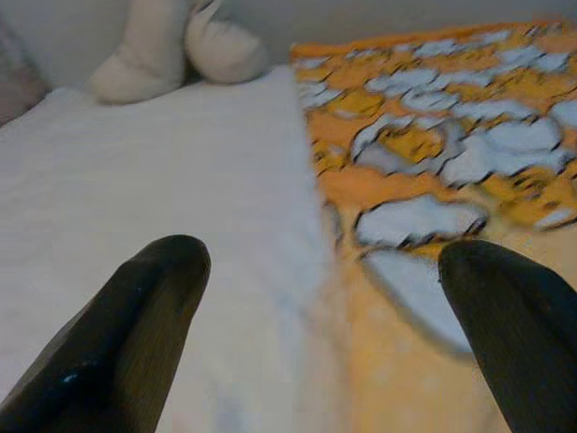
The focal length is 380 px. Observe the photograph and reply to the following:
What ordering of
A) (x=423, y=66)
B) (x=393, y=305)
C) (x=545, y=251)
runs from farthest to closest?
(x=423, y=66) > (x=545, y=251) > (x=393, y=305)

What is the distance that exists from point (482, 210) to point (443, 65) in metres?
0.565

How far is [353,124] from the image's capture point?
64.4cm

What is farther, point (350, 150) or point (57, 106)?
point (57, 106)

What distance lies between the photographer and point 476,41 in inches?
37.02

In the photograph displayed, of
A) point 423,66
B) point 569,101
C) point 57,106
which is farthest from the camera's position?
point 57,106

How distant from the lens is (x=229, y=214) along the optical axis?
0.494 meters

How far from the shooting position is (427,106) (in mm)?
667

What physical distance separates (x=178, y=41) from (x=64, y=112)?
0.338 meters

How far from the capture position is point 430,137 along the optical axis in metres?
0.564

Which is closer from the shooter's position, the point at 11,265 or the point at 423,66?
the point at 11,265

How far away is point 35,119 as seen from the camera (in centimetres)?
94.8

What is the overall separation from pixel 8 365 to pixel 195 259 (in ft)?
1.167

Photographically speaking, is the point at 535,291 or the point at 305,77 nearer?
the point at 535,291

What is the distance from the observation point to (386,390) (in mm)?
230

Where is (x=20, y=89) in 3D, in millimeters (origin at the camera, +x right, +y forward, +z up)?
(-736, 1052, 349)

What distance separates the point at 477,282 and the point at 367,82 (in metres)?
0.802

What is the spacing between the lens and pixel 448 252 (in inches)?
3.96

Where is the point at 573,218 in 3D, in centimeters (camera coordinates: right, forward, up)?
(28.8, 37.6, -0.2)

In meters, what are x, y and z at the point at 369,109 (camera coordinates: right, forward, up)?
(0.148, 0.692, 0.196)

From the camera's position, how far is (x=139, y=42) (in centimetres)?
93.6

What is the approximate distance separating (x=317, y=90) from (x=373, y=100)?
0.146 m

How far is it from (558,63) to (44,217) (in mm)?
970
